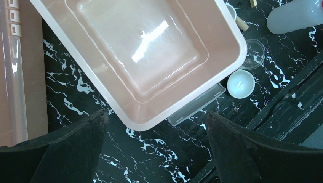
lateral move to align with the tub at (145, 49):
Left by 1.1 inches.
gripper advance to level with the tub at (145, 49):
8.8 inches.
